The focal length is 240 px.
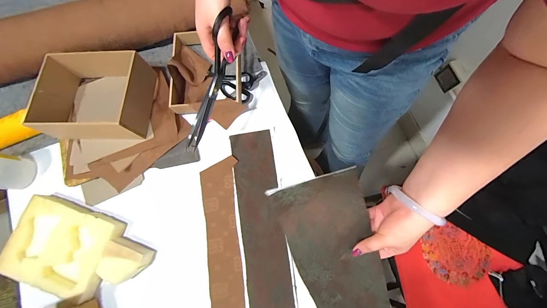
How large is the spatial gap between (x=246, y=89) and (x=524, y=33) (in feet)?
1.62

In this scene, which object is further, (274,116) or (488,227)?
(488,227)

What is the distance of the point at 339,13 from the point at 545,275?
39.93 inches

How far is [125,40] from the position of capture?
1.893 ft

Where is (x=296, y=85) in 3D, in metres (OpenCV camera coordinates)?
(0.068, -0.204, 0.716)

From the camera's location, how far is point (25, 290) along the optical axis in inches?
19.80

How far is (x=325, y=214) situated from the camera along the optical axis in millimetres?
405

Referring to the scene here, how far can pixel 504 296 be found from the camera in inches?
28.75

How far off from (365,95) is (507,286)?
2.533ft

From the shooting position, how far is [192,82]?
0.62 meters

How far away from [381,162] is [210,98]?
3.725 ft

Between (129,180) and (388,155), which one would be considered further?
(388,155)

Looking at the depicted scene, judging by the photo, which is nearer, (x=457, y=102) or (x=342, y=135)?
(x=457, y=102)

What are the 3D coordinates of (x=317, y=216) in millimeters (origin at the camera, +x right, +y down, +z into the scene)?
(73, 105, 405)

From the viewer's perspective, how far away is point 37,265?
49.1 centimetres

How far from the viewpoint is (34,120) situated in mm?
506

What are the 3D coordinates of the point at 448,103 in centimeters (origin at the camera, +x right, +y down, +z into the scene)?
(71.8, -20.7, 98.9)

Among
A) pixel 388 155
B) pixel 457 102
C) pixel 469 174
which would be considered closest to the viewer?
pixel 469 174

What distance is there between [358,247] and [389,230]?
0.07 metres

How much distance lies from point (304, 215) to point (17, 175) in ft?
2.15

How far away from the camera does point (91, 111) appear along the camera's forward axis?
0.61m

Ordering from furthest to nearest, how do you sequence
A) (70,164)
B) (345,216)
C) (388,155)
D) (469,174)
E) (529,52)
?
(388,155)
(70,164)
(345,216)
(469,174)
(529,52)

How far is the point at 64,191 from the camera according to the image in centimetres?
57.8
